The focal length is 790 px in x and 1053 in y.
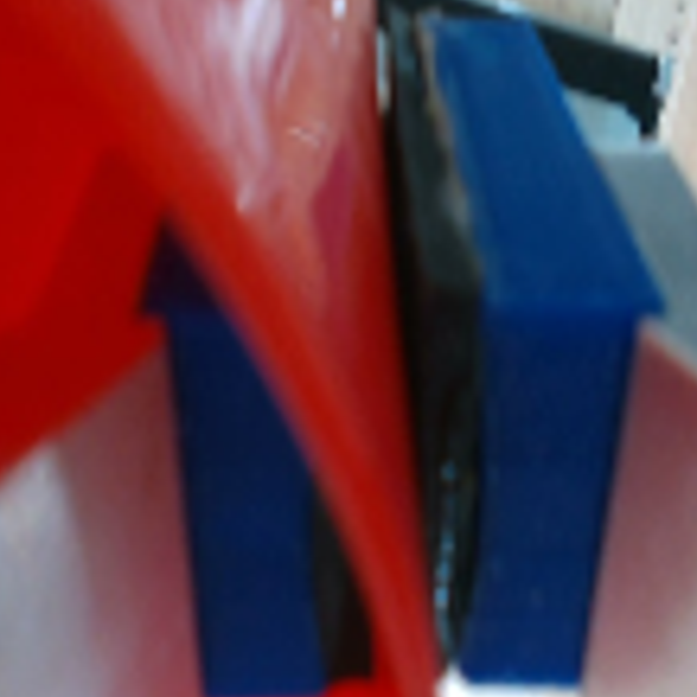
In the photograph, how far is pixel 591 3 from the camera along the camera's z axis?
1.150 ft

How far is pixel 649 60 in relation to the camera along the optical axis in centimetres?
35.5

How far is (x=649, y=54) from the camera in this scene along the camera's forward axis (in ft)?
1.17

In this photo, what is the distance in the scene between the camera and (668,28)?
35.5 cm
